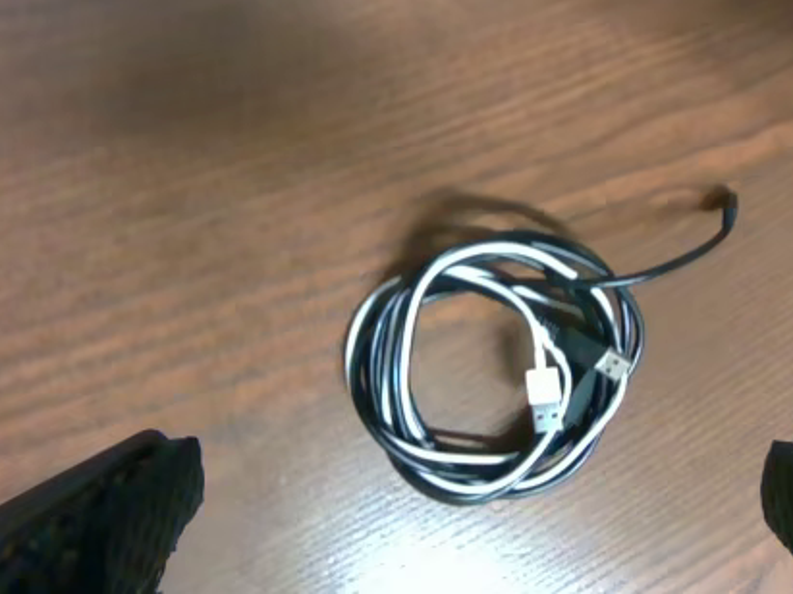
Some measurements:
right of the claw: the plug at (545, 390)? yes
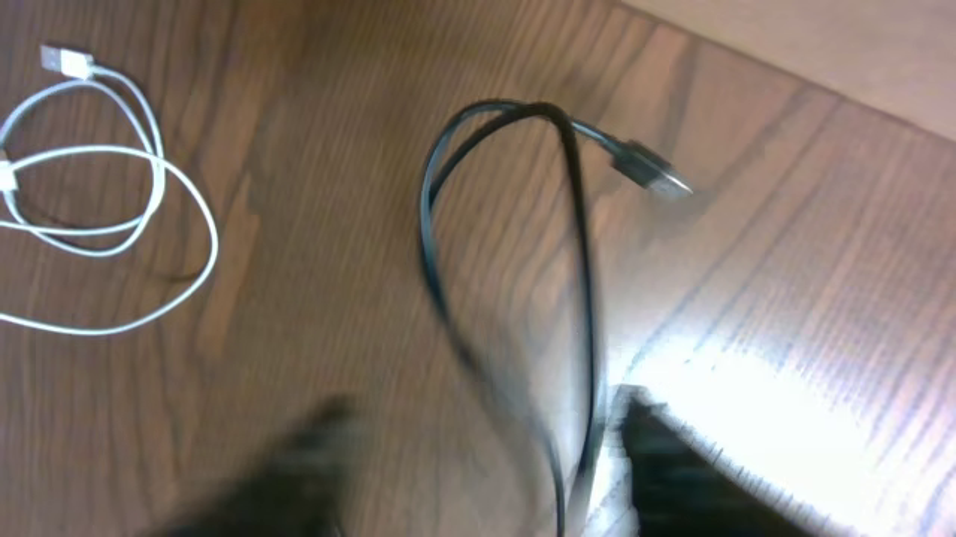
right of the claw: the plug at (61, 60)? no
